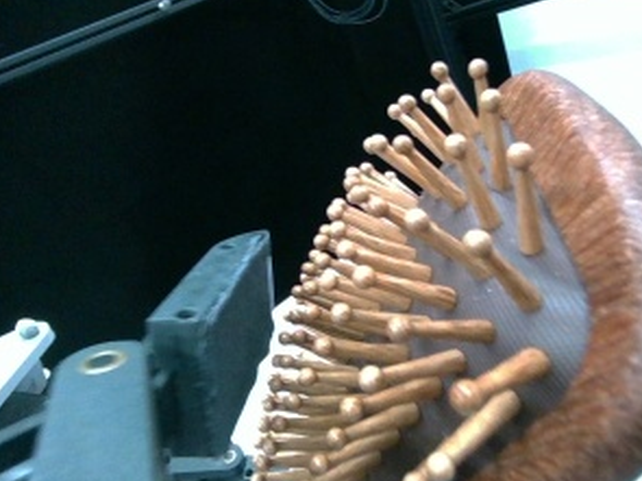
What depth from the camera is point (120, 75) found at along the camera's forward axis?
115.7cm

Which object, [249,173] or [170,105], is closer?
[170,105]

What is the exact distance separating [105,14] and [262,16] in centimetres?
38.2

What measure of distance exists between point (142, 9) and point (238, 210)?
541 millimetres

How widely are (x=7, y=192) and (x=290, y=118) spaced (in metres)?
0.707

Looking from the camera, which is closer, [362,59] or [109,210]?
[109,210]

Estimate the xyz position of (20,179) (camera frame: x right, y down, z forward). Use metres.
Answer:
(-0.663, -0.136, 1.121)

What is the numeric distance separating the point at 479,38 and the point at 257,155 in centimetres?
75.4

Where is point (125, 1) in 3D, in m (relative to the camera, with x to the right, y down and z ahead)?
(-0.449, -0.555, 1.133)

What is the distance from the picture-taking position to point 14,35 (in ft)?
3.485

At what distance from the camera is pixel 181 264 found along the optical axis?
1.328 m

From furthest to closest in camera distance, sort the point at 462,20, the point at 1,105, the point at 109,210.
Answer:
the point at 462,20
the point at 109,210
the point at 1,105

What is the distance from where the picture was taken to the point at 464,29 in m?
1.375

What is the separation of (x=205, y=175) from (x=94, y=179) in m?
0.263

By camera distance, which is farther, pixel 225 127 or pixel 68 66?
pixel 225 127

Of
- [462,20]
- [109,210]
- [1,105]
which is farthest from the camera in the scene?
[462,20]

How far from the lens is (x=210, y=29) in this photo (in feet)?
4.033

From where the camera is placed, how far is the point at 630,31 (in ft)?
3.995

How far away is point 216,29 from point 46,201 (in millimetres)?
584

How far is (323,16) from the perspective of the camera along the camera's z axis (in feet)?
4.483

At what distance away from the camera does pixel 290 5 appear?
1318mm

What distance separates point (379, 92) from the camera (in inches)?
58.59

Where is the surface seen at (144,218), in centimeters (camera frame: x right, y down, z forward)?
(-44.5, -5.6, 126.2)
